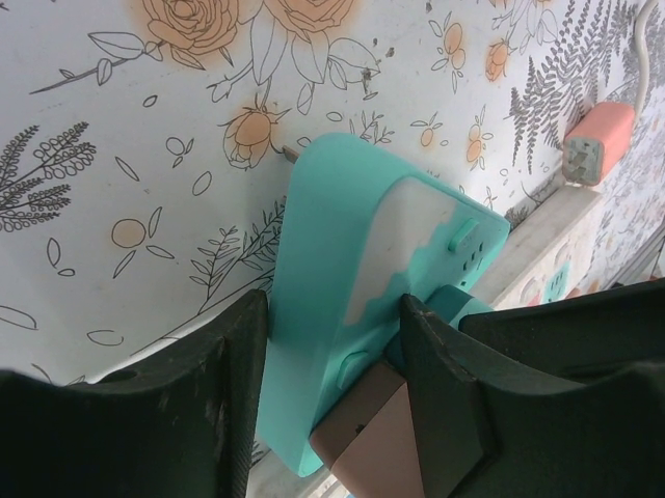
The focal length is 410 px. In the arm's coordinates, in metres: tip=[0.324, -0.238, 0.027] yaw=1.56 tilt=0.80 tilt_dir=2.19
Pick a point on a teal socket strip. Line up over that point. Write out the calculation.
Teal socket strip: at (358, 223)
Spot straight below the gripper: (331, 301)
Offset right in the picture ≈ -0.011 m (measured in the arm's xy plane; from this camera angle, the point appears right of the landing spot)
Offset up in the picture ≈ 0.041 m
Picture right, in the arm's axes = (cos(yaw), sin(yaw)) = (cos(1.56), sin(1.56)) = (0.011, 1.000)
Picture up, in the arm's axes = (-sin(yaw), cos(yaw)) = (-1.000, 0.011)
Move = offset right * picture right + offset up * picture up = -0.011 * (0.011, 1.000) + 0.041 * (-1.000, 0.011) = (-0.041, -0.011) m
New position = tip + move = (0.324, -0.238) + (-0.041, -0.011) = (0.283, -0.249) m
Length of the move = sqrt((-0.041)^2 + (-0.011)^2) = 0.042 m
Lined up already (within 0.02 m)? 0.042 >= 0.02, so no
